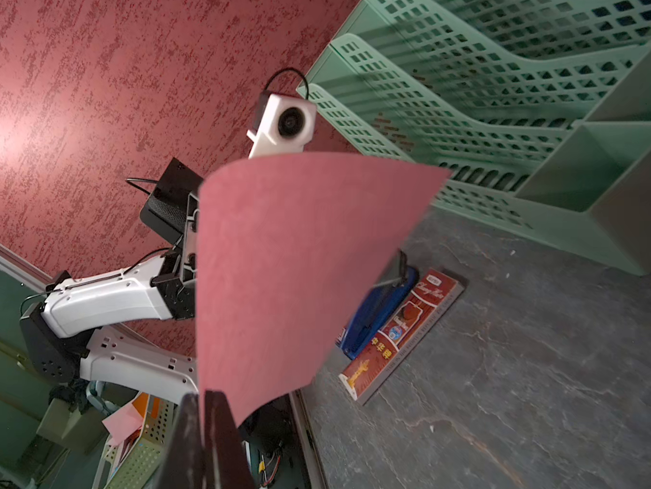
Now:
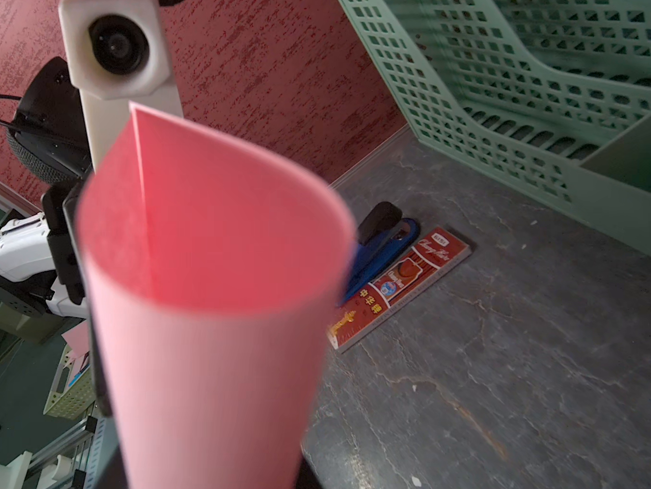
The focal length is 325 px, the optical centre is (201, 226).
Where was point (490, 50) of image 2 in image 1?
[438, 116]
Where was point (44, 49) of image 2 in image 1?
[85, 167]
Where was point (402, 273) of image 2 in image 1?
[405, 316]
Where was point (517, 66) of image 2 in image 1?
[461, 125]
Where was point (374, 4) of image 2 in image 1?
[328, 99]
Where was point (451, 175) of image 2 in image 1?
[439, 222]
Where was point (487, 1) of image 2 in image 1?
[417, 83]
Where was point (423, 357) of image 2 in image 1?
[436, 396]
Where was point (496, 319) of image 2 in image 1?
[495, 347]
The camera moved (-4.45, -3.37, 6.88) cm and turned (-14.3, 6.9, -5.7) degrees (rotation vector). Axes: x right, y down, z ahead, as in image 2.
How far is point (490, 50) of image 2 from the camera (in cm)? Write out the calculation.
Match in image 1: (438, 116)
Lens distortion: small, but non-square pixels can throw off triangulation
Estimated depth ≈ 38.7 cm
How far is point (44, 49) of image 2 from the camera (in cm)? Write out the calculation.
Match in image 1: (85, 167)
Lens distortion: small, but non-square pixels can throw off triangulation
Estimated depth ≈ 56.0 cm
